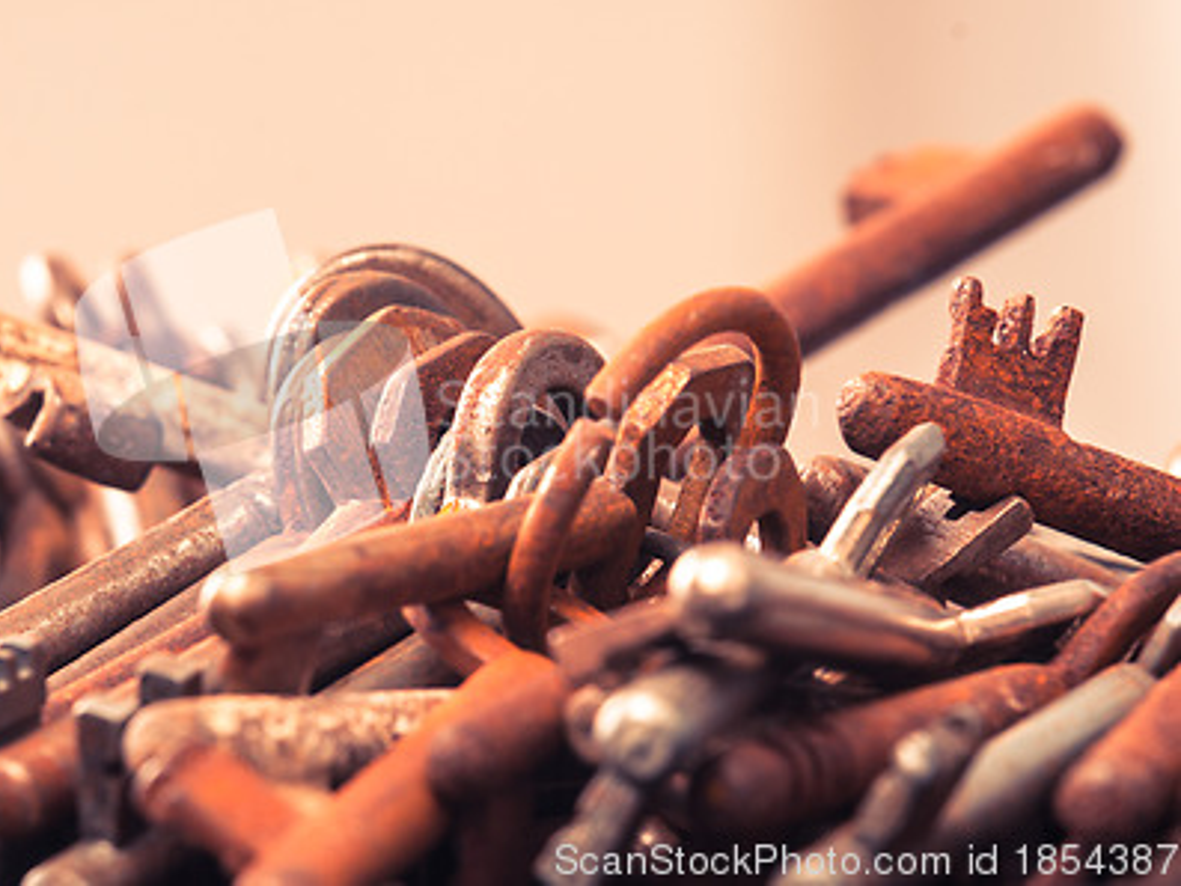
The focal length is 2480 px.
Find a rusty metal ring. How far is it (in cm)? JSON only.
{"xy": [551, 530], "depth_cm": 23.0}
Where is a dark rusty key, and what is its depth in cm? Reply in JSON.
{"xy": [843, 750], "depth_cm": 20.4}
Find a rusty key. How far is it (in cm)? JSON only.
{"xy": [60, 390], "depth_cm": 31.7}
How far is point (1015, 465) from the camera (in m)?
0.263
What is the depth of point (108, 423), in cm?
31.9
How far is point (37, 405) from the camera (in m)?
0.319
